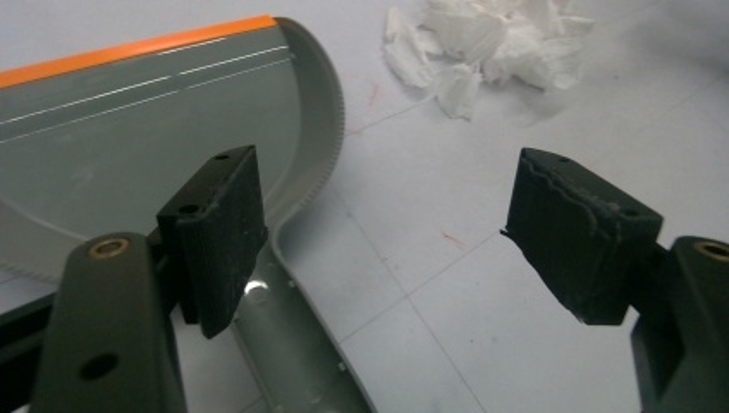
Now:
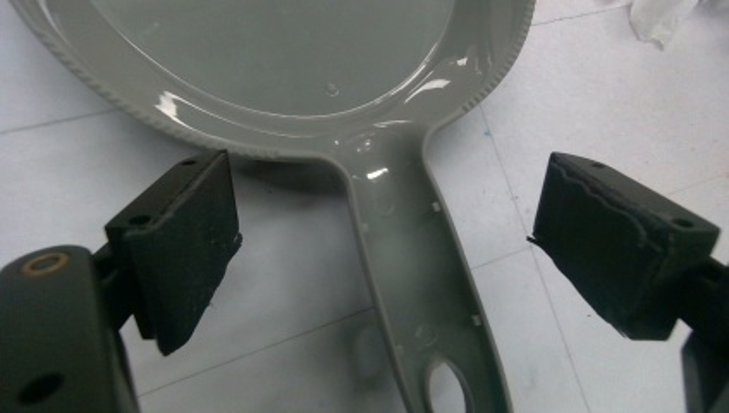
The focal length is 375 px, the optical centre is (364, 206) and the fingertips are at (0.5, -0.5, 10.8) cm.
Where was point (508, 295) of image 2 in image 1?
[397, 342]
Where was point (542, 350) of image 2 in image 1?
[439, 382]
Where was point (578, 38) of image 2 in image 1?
[405, 127]
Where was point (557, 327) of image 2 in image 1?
[448, 359]
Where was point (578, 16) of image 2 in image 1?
[400, 112]
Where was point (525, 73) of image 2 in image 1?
[369, 162]
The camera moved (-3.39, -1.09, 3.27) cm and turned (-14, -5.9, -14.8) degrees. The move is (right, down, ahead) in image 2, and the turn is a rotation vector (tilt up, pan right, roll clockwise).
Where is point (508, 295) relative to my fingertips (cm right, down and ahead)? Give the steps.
In image 1: (397, 342)
Lens distortion: small
With the camera's turn undone = (397, 342) rotated by (14, 5.9, 14.8) degrees = (410, 255)
Disparity in x = 410 − 508 = -98 px
Pixels from centre = 410 − 364 = 46 px
Depth = (focal length × move right − pixels from centre × move ahead) / disparity = (375 × (-3.39) − 46 × 3.27) / (-98) = (-1271.25 − 150.42) / (-98) = -1421.67 / (-98) = 14.5 cm
Right of the camera = (x − centre x) × depth / focal length = (508 − 364) × 14.5 / 375 = 5.6 cm
Down from the camera = (y − centre y) × depth / focal length = (295 − 206) × 14.5 / 375 = 3.4 cm
Offset = (right, down, depth) − fingertips = (5.6, 3.4, 14.5) − (0.5, -0.5, 10.8) = (5.1, 3.9, 3.7) cm
Would closing now pinch that exact spot? no
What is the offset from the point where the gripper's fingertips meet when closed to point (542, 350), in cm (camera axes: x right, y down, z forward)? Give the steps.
In image 1: (439, 382)
Lens distortion: small
With the camera's turn undone = (439, 382) rotated by (14, 5.9, 14.8) degrees = (438, 300)
Disparity in x = 438 − 542 = -104 px
Pixels from centre = 438 − 364 = 74 px
Depth = (focal length × move right − pixels from centre × move ahead) / disparity = (375 × (-3.39) − 74 × 3.27) / (-104) = (-1271.25 − 241.98) / (-104) = -1513.23 / (-104) = 14.6 cm
Right of the camera = (x − centre x) × depth / focal length = (542 − 364) × 14.6 / 375 = 6.9 cm
Down from the camera = (y − centre y) × depth / focal length = (350 − 206) × 14.6 / 375 = 5.6 cm
Offset = (right, down, depth) − fingertips = (6.9, 5.6, 14.6) − (0.5, -0.5, 10.8) = (6.4, 6.1, 3.8) cm
Would closing now pinch that exact spot? no
